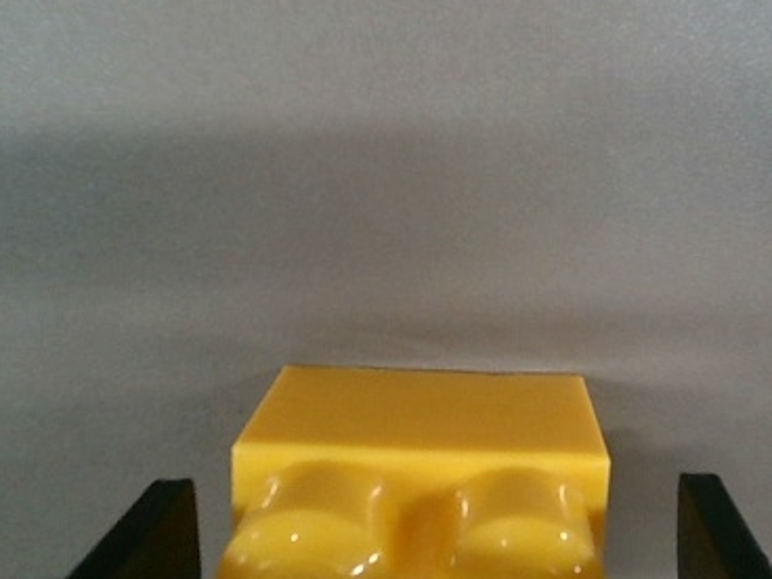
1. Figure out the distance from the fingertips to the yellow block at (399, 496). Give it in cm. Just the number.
3.3
